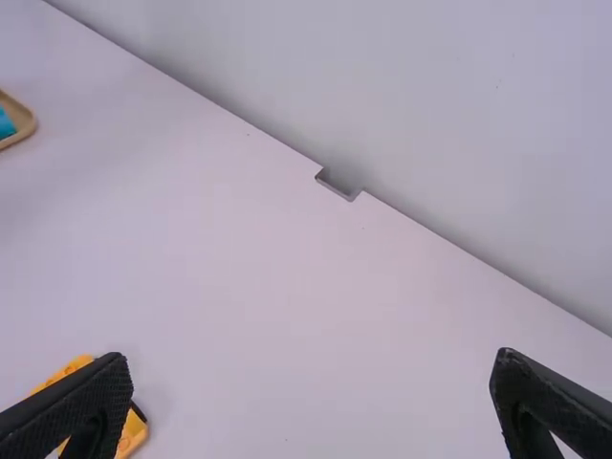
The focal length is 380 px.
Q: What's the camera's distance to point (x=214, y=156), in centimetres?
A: Somewhere near 52.6 centimetres.
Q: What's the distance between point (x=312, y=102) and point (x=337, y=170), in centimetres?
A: Estimated: 10.6 centimetres.
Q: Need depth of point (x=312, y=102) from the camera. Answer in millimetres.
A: Estimated at 513 millimetres.
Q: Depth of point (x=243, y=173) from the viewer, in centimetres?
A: Looks like 51.5 centimetres.
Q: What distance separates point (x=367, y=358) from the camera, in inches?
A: Looks like 15.4 inches.
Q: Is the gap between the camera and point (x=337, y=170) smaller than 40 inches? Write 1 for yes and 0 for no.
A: 1
